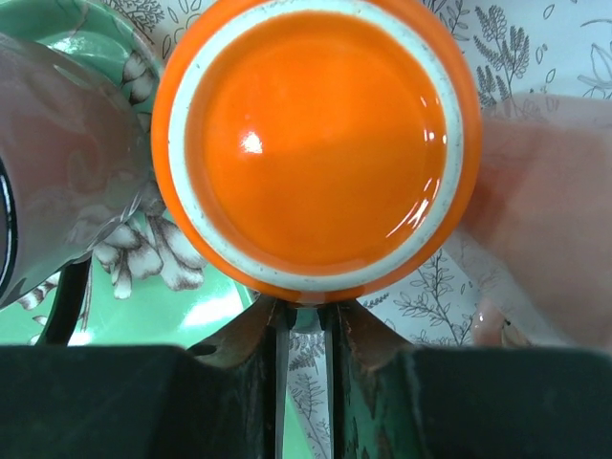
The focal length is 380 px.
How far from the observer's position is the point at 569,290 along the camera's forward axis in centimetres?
8.1

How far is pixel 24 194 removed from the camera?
3.59 inches

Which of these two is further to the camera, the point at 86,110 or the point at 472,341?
the point at 472,341

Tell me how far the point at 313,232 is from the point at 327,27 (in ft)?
0.157

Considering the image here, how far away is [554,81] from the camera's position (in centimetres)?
15.8

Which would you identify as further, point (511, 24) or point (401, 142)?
point (511, 24)

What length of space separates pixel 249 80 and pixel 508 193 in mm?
73

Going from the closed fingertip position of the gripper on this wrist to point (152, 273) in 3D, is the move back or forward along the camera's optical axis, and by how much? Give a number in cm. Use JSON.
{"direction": "forward", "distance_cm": 4.1}

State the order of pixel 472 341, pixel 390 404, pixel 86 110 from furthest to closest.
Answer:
pixel 472 341 → pixel 86 110 → pixel 390 404

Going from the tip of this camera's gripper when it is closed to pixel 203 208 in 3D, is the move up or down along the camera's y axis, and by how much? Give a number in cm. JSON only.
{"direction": "up", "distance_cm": 2.5}

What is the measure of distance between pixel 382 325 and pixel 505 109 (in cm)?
11.9

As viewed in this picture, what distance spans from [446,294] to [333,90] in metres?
0.140

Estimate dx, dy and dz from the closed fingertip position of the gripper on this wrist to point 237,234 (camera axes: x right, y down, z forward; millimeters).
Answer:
(-17, -19, -53)

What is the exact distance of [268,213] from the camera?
9.5 centimetres

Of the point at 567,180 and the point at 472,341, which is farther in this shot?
the point at 472,341

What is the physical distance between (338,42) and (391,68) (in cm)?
1.3

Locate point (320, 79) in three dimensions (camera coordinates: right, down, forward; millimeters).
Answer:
(3, -36, 87)

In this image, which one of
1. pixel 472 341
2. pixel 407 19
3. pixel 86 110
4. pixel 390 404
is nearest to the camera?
pixel 390 404

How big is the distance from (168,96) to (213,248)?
1.49 inches

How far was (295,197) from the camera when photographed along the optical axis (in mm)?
93

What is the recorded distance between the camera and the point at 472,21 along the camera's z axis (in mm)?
152

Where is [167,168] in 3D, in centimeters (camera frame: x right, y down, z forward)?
(-3.4, -1.6, 9.1)

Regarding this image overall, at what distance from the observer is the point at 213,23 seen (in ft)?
0.269

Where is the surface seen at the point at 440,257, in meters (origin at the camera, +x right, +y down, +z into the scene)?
(0.065, 0.012, 0.187)

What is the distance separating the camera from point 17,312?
0.656 feet

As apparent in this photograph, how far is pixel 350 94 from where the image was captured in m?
0.087

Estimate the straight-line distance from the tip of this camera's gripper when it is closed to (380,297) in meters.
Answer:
0.062
